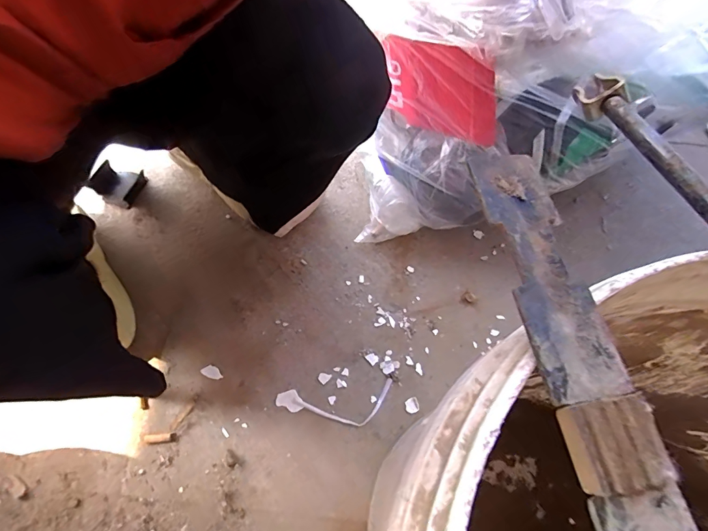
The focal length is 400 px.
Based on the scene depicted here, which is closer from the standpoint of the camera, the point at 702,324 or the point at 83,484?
the point at 702,324

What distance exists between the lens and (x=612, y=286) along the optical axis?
0.508 ft

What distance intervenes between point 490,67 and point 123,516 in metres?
0.608

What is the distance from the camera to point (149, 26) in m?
0.233

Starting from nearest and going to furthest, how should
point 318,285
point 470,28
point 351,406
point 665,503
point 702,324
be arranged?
1. point 665,503
2. point 702,324
3. point 470,28
4. point 351,406
5. point 318,285

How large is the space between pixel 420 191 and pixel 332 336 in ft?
0.738

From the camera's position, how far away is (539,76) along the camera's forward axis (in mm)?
426

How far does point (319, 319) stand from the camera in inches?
20.94

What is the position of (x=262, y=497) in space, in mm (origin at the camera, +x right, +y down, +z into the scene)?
(-100, 253, 440)

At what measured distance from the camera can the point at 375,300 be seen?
1.793ft

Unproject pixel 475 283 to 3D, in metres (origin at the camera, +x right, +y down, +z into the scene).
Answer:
(0.168, 0.025, 0.559)

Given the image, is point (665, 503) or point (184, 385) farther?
point (184, 385)

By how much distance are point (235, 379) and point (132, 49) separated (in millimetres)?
369

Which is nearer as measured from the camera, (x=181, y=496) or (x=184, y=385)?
(x=181, y=496)

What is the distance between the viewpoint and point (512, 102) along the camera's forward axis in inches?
18.01

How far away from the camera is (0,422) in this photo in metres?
0.464

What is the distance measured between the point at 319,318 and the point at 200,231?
22.0 centimetres

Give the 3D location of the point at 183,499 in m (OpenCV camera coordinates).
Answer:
(-0.185, 0.253, 0.437)

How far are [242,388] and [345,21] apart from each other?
1.320 ft

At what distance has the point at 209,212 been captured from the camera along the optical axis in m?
0.594

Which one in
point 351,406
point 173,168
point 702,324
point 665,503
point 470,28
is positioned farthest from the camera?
point 173,168

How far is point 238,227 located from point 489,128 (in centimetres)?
36.0

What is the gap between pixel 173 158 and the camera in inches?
23.61
